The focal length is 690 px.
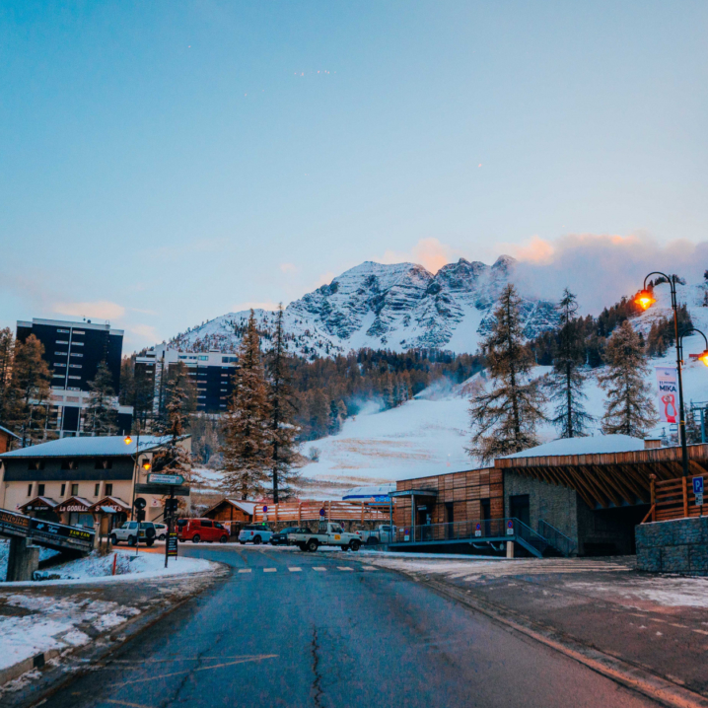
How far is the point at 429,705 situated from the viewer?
7.14m

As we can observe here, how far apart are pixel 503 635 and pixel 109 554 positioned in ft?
113

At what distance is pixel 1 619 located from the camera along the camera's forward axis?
12.3m

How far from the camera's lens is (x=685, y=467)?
946 inches

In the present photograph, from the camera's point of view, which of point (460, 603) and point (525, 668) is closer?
point (525, 668)

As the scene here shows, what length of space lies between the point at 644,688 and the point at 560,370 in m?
49.4

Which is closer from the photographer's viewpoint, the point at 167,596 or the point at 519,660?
the point at 519,660

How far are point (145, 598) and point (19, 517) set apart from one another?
1009 inches

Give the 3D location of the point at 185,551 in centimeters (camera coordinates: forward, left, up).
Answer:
(3924, 960, -1129)

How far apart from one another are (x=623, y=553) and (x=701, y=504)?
1738 cm

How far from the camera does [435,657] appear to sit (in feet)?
31.1

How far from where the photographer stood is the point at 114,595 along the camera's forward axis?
17.0 metres

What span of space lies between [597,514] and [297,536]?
1663cm

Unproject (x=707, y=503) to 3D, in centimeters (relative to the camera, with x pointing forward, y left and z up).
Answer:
(2483, -1262, -534)

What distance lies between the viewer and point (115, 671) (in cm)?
900

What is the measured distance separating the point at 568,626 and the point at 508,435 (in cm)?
3992

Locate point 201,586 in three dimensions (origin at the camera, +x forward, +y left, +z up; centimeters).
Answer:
(2003, 444, -676)

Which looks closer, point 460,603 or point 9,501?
point 460,603

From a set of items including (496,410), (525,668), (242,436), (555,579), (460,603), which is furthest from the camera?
(242,436)

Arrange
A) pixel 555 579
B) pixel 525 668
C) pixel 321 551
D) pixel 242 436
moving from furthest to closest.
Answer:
pixel 242 436, pixel 321 551, pixel 555 579, pixel 525 668

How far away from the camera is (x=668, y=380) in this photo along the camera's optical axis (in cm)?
2603

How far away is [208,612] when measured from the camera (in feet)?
46.8

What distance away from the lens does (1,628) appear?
11269 mm
